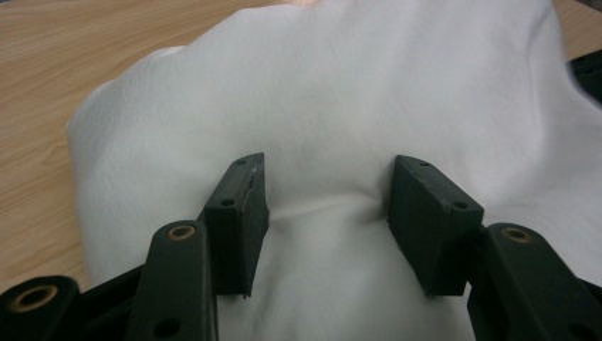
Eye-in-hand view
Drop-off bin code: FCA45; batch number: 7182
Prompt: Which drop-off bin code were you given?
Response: The drop-off bin code is FCA45.

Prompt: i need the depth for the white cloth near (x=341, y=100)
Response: The depth is 5.0 inches.

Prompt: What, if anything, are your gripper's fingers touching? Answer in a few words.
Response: Pale, soft fabric.

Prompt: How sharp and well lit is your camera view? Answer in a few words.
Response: Slightly soft and grainy, dim lighting.

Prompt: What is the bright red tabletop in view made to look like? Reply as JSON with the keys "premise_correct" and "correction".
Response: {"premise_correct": false, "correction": "The tabletop is not bright red; it is light brown with a wood-grain look."}

